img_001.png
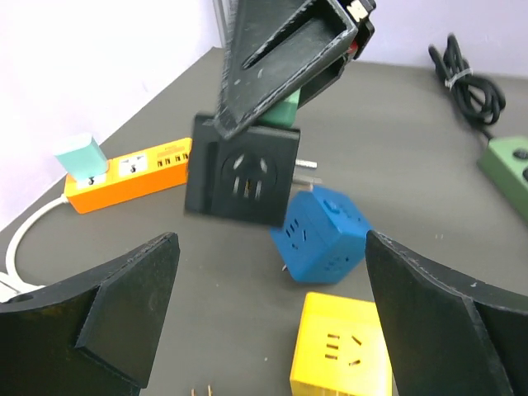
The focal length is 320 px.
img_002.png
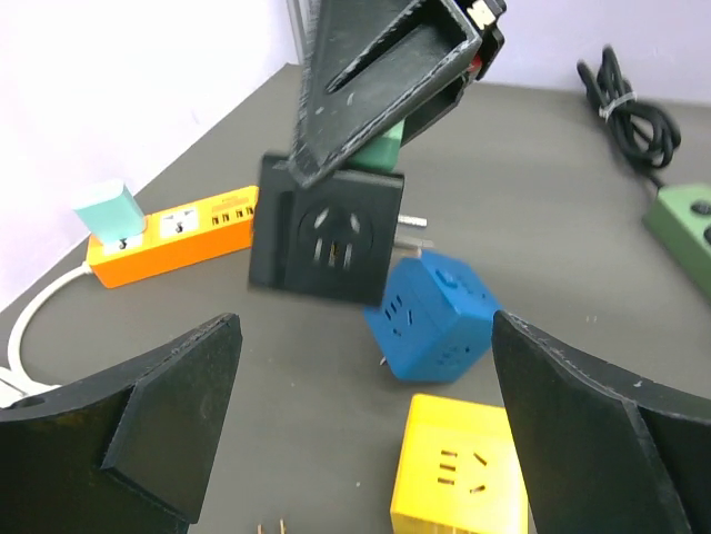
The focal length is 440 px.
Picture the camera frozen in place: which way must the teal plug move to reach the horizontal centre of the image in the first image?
right

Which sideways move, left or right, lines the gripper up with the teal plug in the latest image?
left

